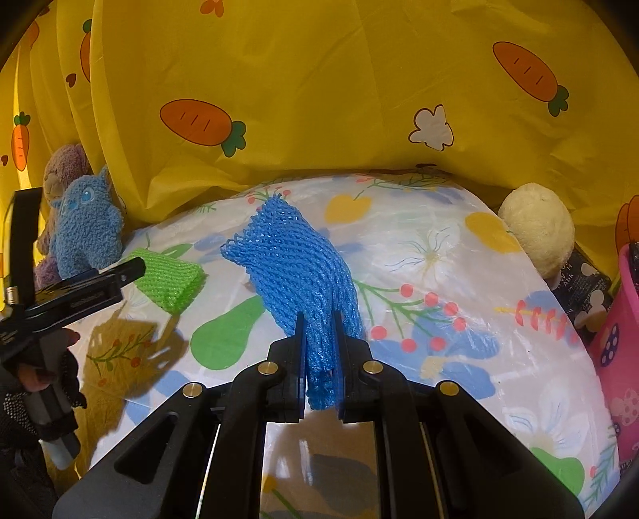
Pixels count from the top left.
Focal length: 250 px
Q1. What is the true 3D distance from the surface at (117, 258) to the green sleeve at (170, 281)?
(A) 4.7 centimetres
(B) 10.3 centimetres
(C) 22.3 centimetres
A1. C

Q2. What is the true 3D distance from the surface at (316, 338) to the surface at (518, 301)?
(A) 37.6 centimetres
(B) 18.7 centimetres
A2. B

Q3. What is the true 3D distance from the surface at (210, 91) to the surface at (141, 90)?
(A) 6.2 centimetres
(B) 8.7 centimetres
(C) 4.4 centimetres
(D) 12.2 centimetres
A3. D

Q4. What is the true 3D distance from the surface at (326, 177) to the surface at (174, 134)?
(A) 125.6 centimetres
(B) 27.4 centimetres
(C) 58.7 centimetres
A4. B

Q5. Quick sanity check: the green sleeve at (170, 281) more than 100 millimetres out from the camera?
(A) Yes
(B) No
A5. A

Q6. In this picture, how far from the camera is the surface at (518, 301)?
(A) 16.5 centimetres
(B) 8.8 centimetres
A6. A

